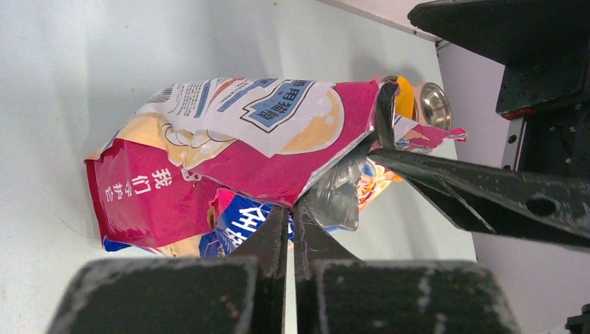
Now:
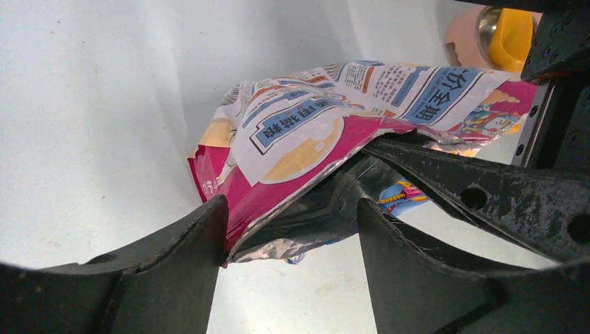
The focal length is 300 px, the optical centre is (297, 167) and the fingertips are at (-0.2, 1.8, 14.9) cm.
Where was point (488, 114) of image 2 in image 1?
[408, 145]
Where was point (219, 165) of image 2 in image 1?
[141, 165]
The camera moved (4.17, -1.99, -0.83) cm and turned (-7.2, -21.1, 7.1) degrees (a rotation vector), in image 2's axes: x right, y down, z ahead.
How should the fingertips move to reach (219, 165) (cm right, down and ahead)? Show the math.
In image 1: (141, 165)
Lens distortion: small
Without the rotation = (141, 165) rotated by (7.2, 21.1, -7.1) degrees = (262, 140)
Parallax in x = 262 − 219 = 43 px
Pixels from centre = 262 − 297 = -35 px
Depth = (focal length × move right − pixels from centre × move ahead) ÷ parallax = (300 × 4.17 − (-35) × (-0.83)) ÷ 43 = (1251 − 29.05) ÷ 43 = 1221.95 ÷ 43 = 28.4 cm
Right of the camera = (x − centre x) × depth ÷ focal length = (219 − 297) × 28.4 ÷ 300 = -7.4 cm
Down from the camera = (y − centre y) × depth ÷ focal length = (165 − 167) × 28.4 ÷ 300 = -0.2 cm
Offset = (right, down, depth) − fingertips = (-7.4, -0.2, 28.4) − (-0.2, 1.8, 14.9) = (-7.2, -2.0, 13.5) cm
Is that point where the fingertips would close? no
